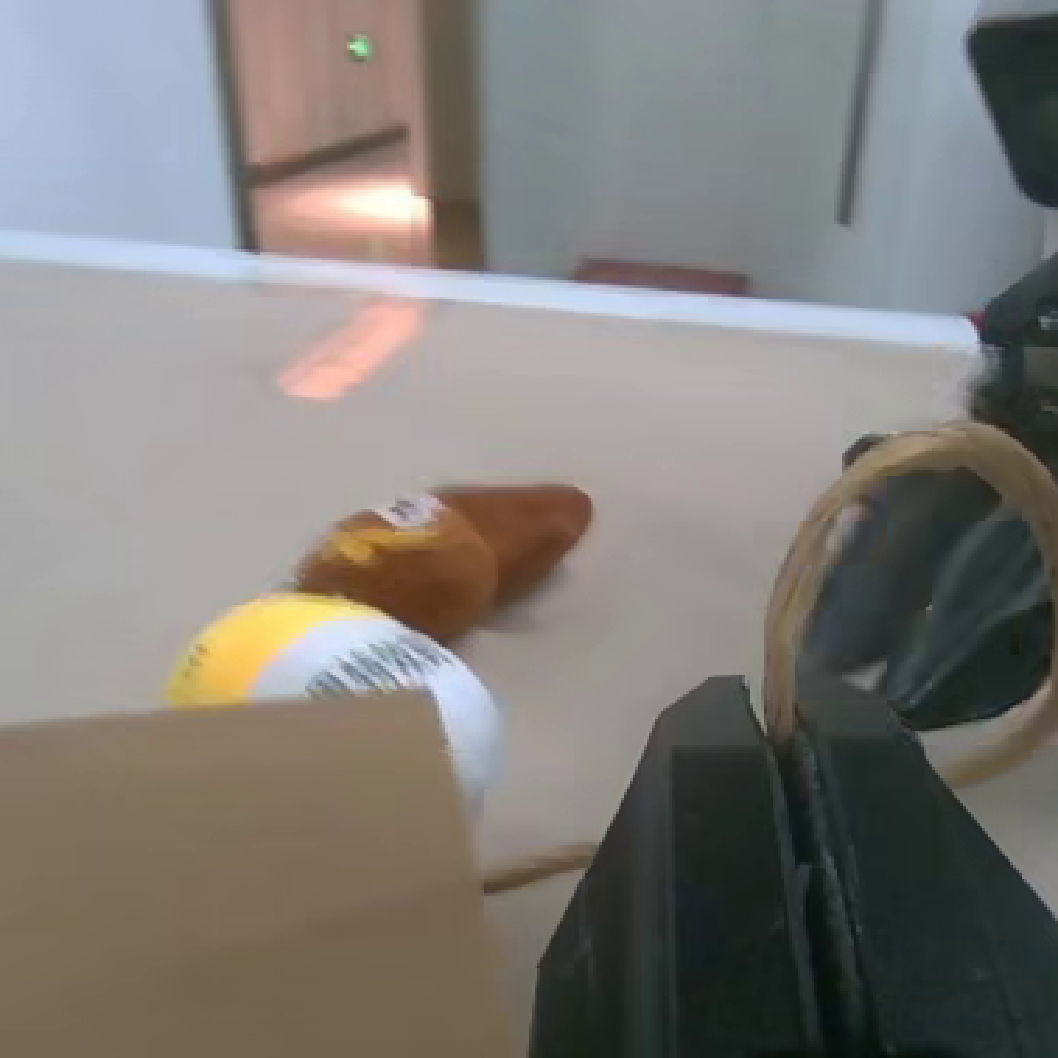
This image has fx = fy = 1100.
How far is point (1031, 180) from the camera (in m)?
0.189
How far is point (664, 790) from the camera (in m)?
0.071
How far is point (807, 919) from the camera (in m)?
0.065
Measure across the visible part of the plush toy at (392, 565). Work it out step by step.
Physical size ≈ 8.8 cm
Opposite edges: (297, 568), (560, 560)
Apparent size = √((560 - 297)² + (568 - 560)²) = 263 px
